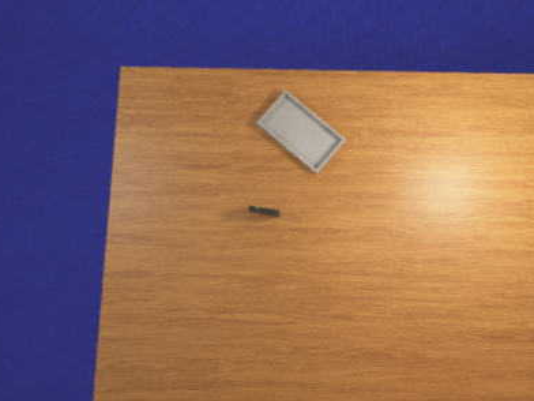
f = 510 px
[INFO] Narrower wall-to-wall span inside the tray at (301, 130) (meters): 0.086
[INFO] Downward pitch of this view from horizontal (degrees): 81
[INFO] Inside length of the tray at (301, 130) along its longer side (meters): 0.160
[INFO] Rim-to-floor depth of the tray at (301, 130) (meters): 0.015
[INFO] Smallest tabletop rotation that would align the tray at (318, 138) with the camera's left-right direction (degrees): 41
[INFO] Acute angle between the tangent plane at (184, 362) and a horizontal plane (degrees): 0
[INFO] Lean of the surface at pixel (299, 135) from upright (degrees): 90
